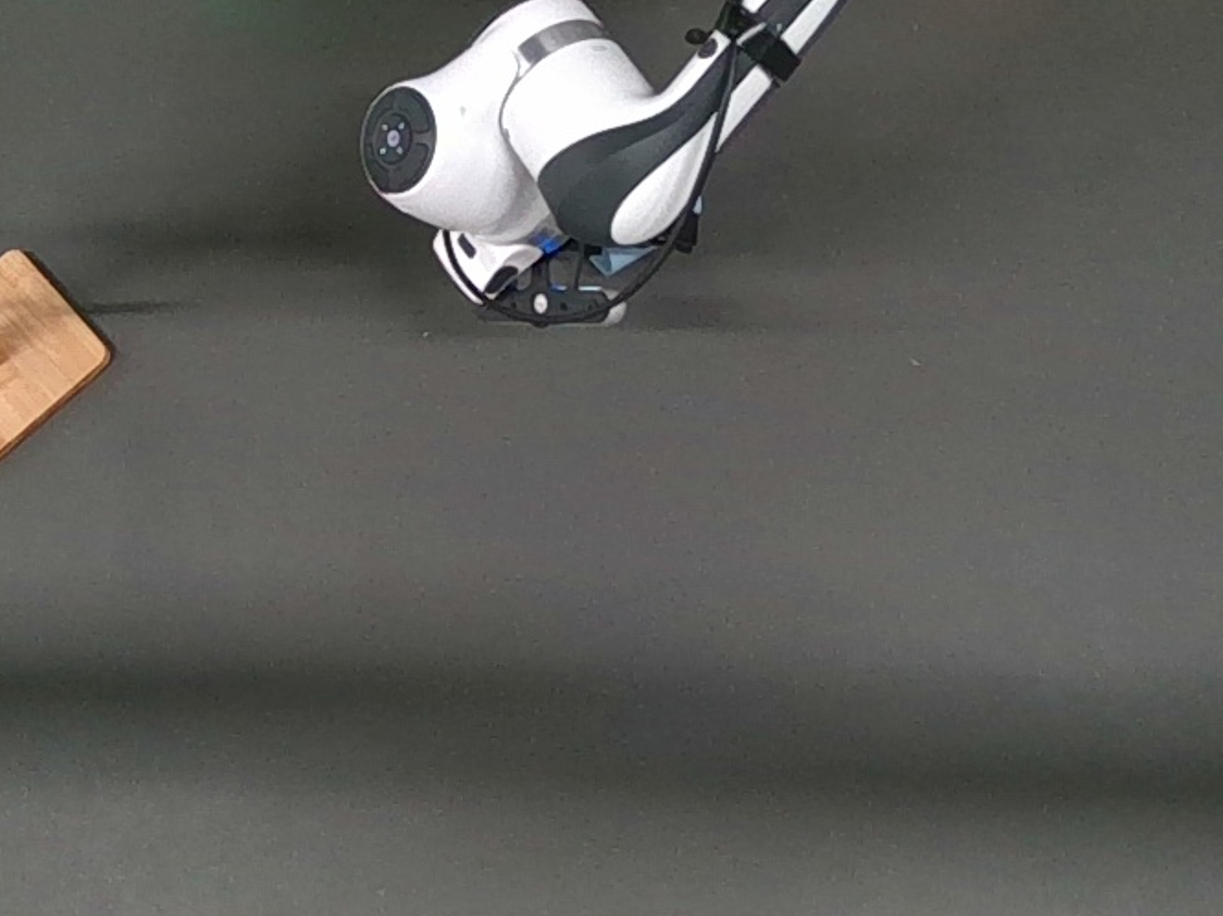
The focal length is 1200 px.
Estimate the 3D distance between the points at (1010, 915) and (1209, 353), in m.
0.504
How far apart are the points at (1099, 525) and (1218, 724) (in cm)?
17.3
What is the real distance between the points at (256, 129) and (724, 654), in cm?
66.8
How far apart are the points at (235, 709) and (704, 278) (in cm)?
55.2
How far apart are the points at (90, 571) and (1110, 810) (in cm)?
86.0
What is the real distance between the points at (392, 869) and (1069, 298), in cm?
76.1
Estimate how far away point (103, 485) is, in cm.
106.4
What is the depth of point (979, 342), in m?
1.078
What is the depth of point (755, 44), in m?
0.704
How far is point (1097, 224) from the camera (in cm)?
111.4
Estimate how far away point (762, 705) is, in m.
0.982
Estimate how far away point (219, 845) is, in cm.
96.0
